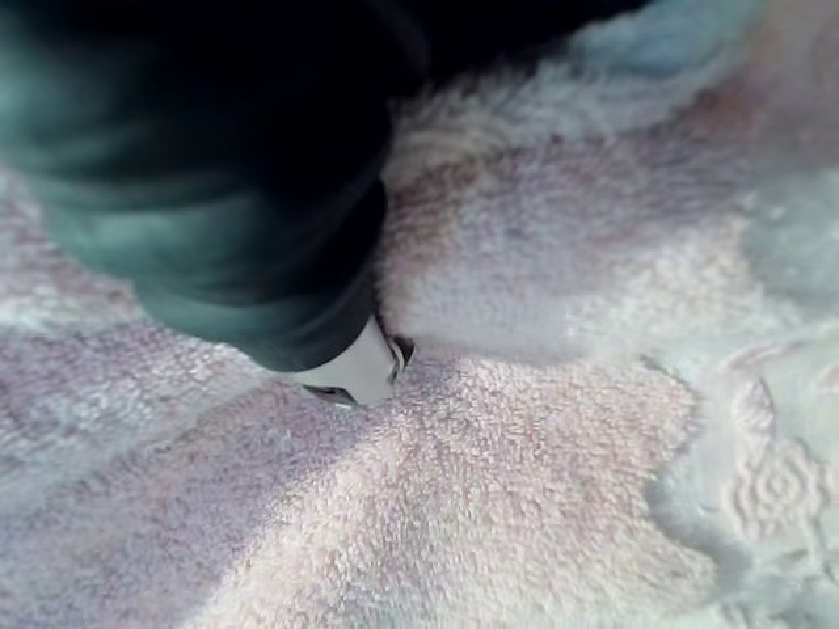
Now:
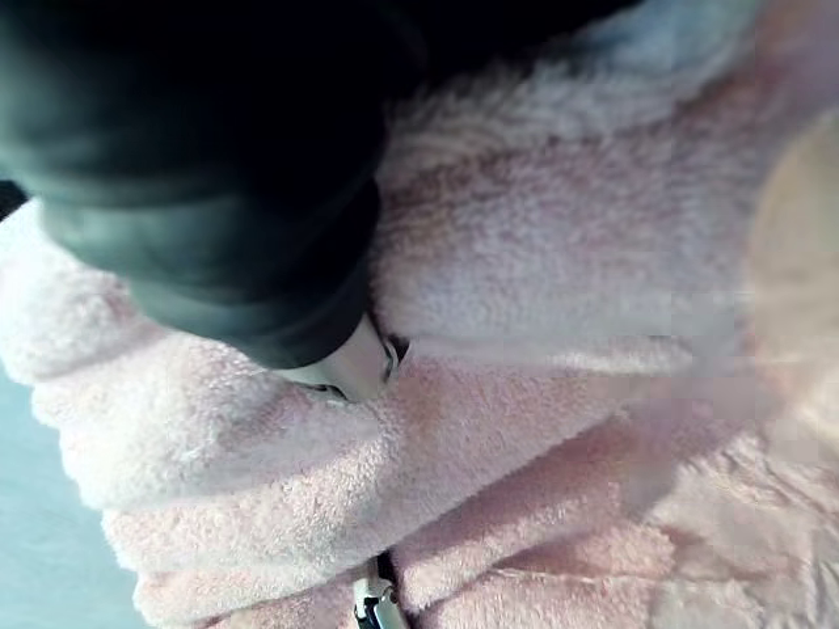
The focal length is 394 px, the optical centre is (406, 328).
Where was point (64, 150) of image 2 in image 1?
on the gripper
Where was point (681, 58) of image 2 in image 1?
moved
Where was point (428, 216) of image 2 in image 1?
moved
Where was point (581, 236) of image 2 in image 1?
moved
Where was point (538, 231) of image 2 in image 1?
moved
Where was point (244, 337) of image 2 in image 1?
on the gripper
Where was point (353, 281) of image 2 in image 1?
on the gripper
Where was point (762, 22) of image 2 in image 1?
moved
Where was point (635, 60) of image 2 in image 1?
moved
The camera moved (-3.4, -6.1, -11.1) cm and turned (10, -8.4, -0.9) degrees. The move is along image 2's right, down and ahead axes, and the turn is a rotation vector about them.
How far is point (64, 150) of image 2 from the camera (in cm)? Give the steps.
In image 1: it moves with the camera, so can't triangulate
Depth by eye: about 3.9 cm
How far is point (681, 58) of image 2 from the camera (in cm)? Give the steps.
In image 1: it moved, so can't triangulate
Depth by eye: about 9.2 cm
